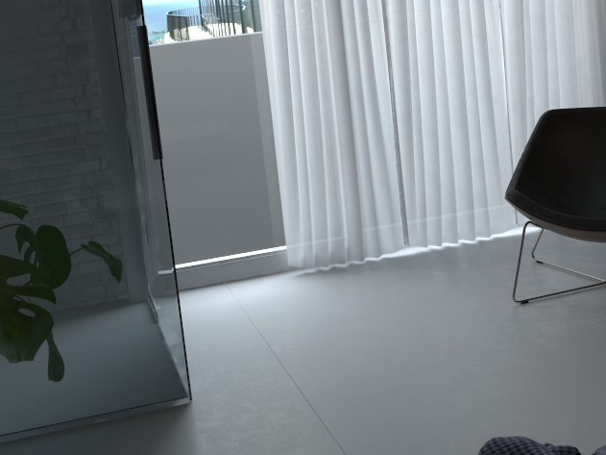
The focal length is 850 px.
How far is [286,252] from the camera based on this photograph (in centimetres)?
421

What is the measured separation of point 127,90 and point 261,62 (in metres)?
1.46

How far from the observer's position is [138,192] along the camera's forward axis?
2.73m

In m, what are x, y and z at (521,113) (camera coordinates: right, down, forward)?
(1.10, -0.58, 4.31)

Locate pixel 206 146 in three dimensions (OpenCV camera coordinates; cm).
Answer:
(-46, -39, 404)

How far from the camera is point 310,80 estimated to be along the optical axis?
3.97 m

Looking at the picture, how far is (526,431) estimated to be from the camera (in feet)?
8.44

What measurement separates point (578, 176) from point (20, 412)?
97.5 inches

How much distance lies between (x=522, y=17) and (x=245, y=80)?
1.41m

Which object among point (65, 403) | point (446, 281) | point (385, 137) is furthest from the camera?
point (385, 137)

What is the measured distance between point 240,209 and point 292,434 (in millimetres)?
1668

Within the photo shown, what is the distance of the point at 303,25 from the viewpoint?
3918mm

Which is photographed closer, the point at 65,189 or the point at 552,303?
the point at 65,189

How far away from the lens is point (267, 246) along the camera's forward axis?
13.9 feet

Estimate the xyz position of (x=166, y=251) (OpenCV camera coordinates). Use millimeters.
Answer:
(-450, 78, 2803)

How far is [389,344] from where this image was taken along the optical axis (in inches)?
128

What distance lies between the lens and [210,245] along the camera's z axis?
4151mm

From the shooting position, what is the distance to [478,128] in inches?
168

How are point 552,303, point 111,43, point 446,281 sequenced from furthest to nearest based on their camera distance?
point 446,281 > point 552,303 > point 111,43

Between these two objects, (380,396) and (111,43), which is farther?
(380,396)

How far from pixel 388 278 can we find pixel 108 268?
1.60m

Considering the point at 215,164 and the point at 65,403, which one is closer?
the point at 65,403

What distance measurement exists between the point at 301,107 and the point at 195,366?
1379 mm
